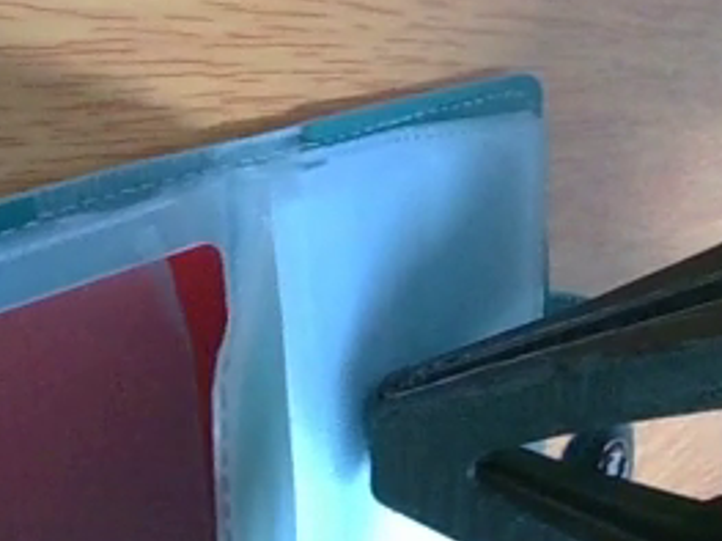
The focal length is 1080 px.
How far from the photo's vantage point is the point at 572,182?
206 mm

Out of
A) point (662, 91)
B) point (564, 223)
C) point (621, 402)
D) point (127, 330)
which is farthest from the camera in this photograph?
point (662, 91)

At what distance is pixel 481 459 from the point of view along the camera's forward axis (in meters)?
0.151

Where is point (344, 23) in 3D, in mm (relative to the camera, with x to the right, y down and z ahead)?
(-2, -34, 150)

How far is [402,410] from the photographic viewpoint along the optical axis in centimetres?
15.0

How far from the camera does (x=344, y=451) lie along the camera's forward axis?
157mm

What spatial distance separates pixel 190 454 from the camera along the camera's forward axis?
0.414 feet

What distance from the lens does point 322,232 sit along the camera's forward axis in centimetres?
14.5

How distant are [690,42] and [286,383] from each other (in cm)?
13.7

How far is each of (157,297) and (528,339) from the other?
0.195 ft

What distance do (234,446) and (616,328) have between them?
58mm

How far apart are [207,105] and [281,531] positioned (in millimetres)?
58

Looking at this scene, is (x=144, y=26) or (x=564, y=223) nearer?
(x=144, y=26)

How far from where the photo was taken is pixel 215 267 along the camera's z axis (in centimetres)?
12.5

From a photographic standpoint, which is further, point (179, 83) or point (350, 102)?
point (350, 102)

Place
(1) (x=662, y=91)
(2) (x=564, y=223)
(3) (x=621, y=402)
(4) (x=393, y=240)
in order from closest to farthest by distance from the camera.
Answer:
1. (3) (x=621, y=402)
2. (4) (x=393, y=240)
3. (2) (x=564, y=223)
4. (1) (x=662, y=91)

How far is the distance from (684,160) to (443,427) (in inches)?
4.78

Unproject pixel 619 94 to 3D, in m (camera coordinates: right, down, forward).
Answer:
(0.051, -0.035, 0.214)

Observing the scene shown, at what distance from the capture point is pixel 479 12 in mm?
174

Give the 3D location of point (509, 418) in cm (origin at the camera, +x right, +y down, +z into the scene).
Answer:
(2.0, 2.0, 14.4)

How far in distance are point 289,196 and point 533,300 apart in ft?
0.217

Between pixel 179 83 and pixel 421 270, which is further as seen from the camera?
pixel 421 270

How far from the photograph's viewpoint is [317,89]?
14.8cm
